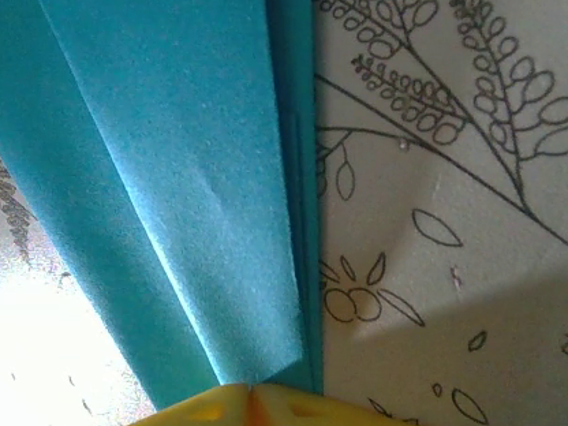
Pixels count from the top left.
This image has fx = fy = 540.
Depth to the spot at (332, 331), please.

7.8 cm.

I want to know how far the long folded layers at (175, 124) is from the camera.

8.0 cm.

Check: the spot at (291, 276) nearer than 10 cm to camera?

Yes.

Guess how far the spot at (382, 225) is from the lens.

6.7 cm.

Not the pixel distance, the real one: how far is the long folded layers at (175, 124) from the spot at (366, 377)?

4.6 cm.

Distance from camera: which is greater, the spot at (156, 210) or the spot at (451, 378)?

The spot at (156, 210).

